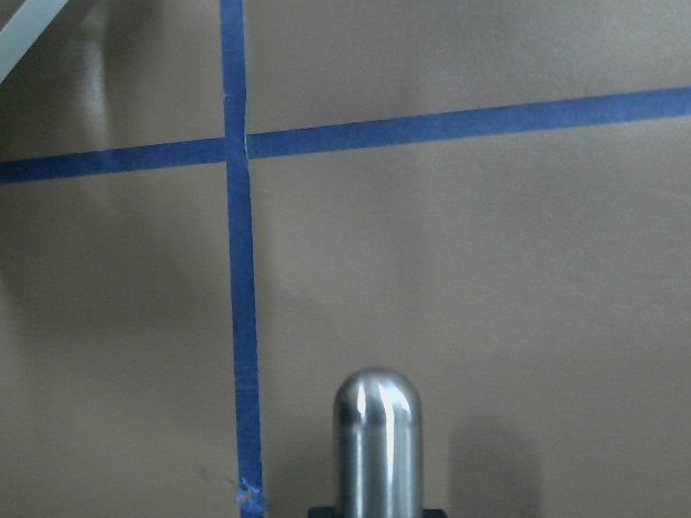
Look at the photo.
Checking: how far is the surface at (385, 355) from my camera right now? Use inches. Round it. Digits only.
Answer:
7
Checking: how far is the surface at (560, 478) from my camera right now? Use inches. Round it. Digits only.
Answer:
7
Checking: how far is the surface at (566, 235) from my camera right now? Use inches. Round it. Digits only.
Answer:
7
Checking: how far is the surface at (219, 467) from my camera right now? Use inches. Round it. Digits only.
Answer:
8
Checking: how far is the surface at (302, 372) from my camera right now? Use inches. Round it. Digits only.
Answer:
8
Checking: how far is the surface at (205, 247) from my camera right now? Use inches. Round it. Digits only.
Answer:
8
